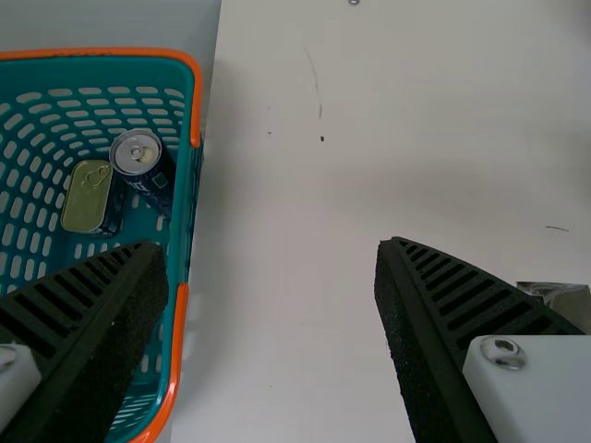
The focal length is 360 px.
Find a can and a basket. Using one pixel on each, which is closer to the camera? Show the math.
Can: at (138, 156), depth ≈ 36.9 cm
Basket: at (68, 101), depth ≈ 42.8 cm
Comparison: 36.9 < 42.8
Answer: can
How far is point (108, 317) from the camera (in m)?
0.08
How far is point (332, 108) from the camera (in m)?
0.41
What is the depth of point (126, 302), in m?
0.09
